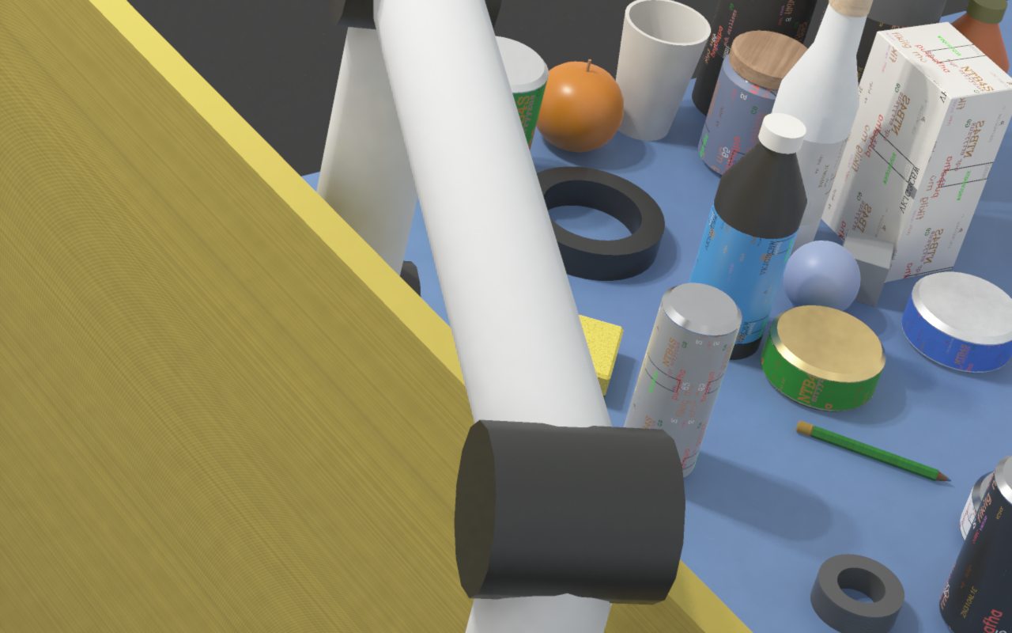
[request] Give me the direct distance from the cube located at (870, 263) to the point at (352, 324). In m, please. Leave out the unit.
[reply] 0.68
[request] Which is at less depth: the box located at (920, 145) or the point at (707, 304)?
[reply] point at (707, 304)
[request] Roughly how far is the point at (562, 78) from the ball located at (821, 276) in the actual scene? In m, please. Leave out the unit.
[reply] 0.27
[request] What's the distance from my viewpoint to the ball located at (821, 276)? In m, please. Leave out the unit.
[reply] 1.77
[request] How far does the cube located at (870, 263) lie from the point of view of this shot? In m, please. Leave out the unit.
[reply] 1.82
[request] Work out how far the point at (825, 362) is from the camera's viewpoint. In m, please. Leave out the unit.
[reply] 1.71
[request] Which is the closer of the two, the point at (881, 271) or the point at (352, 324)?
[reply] point at (352, 324)
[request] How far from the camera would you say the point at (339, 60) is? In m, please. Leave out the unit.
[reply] 3.23
